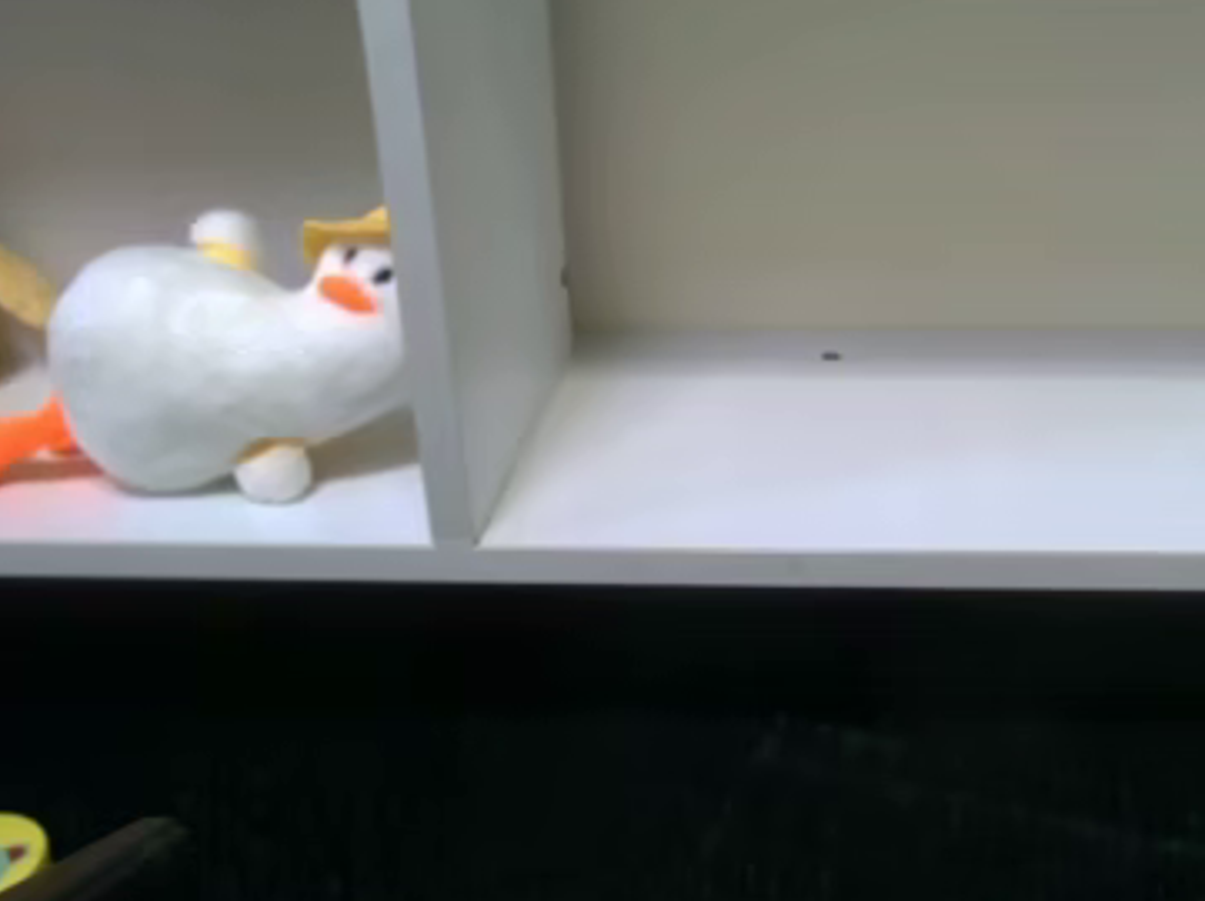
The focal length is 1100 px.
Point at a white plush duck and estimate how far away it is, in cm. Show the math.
Pixel: (215, 368)
Opposite edges: (147, 249), (152, 490)
Apparent span = sqrt((152 - 147)**2 + (490 - 249)**2) = 241 px
True span ~ 7.5 cm
Depth = focal length * true span / apparent span = 1100 * 7.5 / 241 = 34.2 cm
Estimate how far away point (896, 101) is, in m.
0.43
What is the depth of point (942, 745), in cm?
35.9
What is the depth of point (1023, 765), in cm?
34.9
